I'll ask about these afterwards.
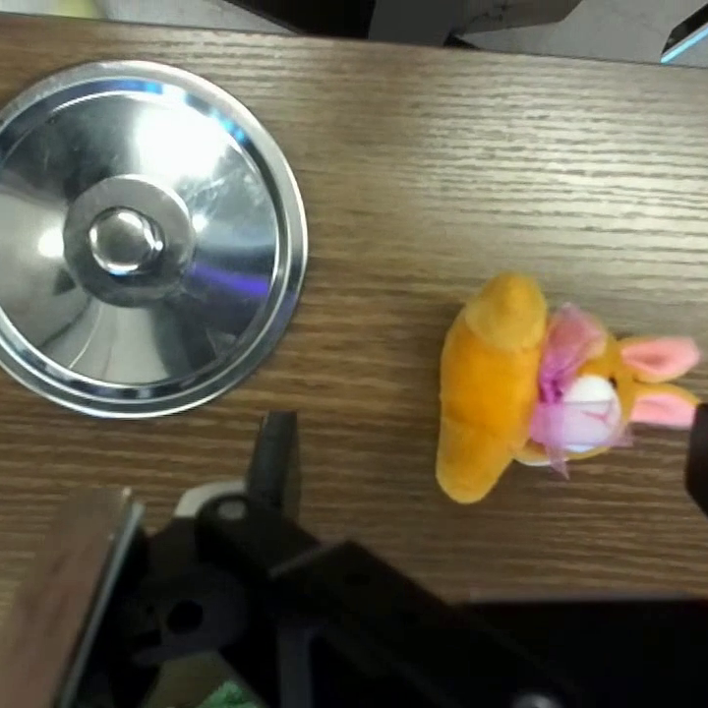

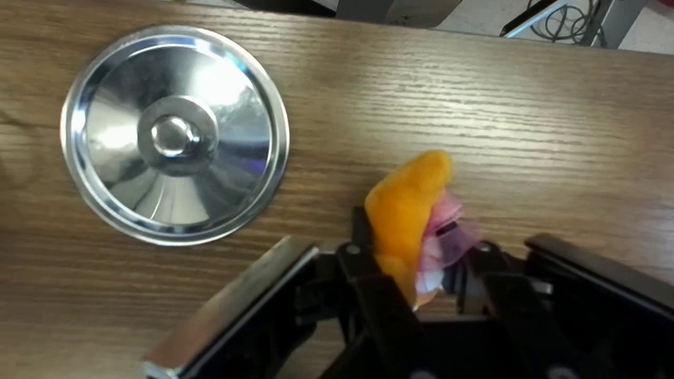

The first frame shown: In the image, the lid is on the left.
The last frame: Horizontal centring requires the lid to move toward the right.
